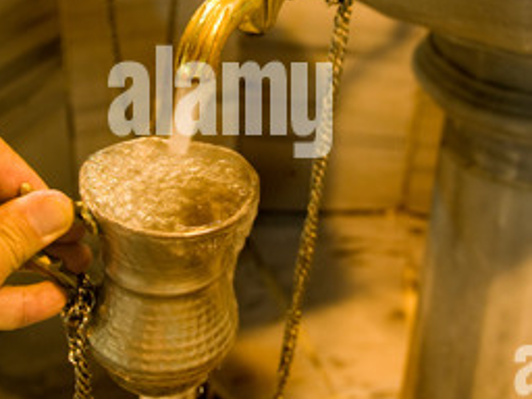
Input: What is the distance between the camera and the engraved brass cup located at (167, 275)? (Unit: millimeters) Return JSON.
Output: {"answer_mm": 597}
Input: For this image, determine the depth of the spot at (476, 339). (Unit: millimeters) Return JSON.
Output: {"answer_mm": 854}
Input: The spot at (115, 202) is how far from the camera? (Unit: millimeters) Return JSON.
Output: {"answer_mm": 607}
Input: Find the depth of the spot at (491, 11). (Unit: millimeters) Return JSON.
Output: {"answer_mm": 669}
Input: What's the z-distance of the spot at (192, 262) from the camera? (Unit: millimeters) Return JSON.
Output: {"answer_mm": 593}
